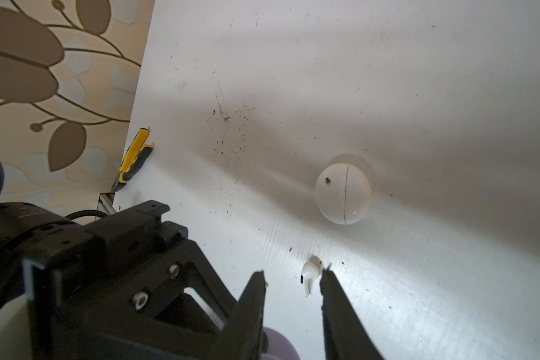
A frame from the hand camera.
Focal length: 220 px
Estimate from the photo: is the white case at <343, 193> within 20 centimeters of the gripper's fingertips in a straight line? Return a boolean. True
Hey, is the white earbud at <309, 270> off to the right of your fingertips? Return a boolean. True
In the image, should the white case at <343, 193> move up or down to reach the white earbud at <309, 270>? down
